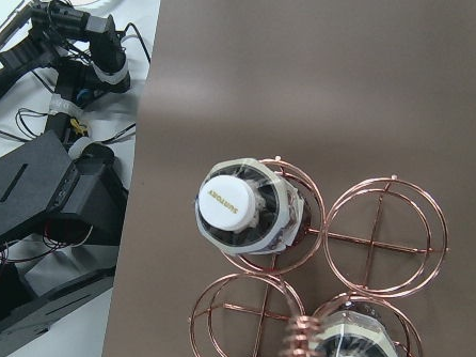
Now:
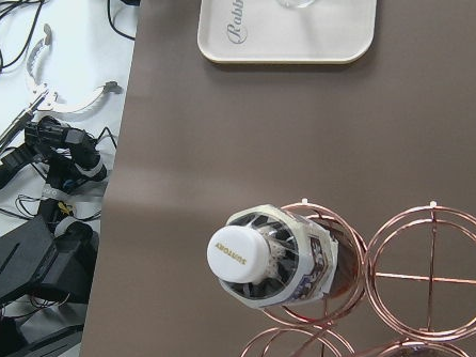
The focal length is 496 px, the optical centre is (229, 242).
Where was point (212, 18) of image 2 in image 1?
out of view
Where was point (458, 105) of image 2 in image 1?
out of view
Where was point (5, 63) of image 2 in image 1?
out of view
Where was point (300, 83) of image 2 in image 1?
out of view
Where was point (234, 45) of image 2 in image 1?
out of view
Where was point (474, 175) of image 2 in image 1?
out of view
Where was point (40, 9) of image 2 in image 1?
out of view
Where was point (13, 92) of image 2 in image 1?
out of view
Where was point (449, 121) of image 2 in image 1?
out of view
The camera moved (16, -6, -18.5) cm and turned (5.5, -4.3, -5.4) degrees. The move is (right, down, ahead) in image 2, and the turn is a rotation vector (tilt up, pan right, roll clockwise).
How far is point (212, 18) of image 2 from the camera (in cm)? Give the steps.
In image 1: out of view, so can't triangulate
Estimated depth ≈ 71.2 cm
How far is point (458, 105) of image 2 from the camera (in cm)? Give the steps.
In image 1: out of view, so can't triangulate
Estimated depth ≈ 61.2 cm
